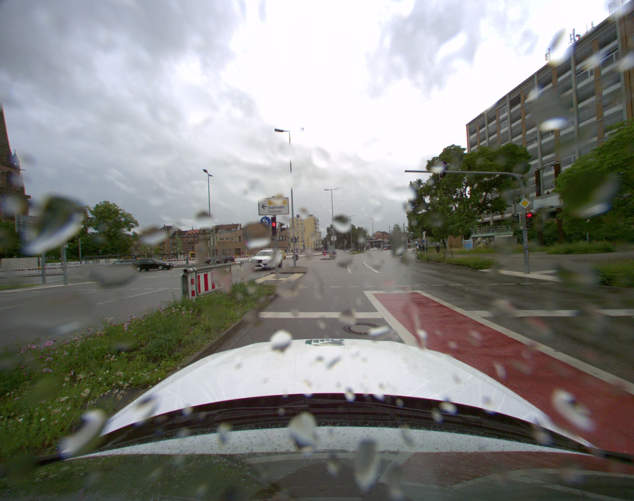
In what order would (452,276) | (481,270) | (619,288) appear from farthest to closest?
1. (481,270)
2. (452,276)
3. (619,288)

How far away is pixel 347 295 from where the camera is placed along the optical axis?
7.94 meters

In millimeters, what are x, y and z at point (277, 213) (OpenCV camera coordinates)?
(-2454, -1955, 13268)

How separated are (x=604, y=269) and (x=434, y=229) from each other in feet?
46.1

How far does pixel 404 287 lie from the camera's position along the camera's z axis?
9458 mm

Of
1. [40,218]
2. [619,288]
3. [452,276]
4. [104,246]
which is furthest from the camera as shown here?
[104,246]

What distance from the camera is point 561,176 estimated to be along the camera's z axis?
14419 mm

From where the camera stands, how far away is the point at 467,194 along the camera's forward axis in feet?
153

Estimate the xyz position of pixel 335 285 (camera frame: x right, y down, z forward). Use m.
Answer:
(0.62, 1.55, 10.15)

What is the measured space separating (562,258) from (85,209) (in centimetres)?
11169

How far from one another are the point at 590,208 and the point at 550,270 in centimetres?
490

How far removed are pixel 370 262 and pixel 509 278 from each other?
55.0 ft

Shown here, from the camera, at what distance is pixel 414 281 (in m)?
10.9

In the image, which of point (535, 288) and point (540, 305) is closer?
point (540, 305)

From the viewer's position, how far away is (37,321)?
5.62 metres

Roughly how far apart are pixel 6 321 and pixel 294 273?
473 inches

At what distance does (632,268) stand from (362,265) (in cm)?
1644

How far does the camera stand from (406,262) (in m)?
26.3

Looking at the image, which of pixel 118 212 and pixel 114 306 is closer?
pixel 114 306

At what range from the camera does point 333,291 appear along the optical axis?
883 cm

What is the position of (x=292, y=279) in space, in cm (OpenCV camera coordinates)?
(-152, 161, 1249)

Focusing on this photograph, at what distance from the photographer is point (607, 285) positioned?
7.99 meters

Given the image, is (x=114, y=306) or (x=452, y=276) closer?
(x=114, y=306)
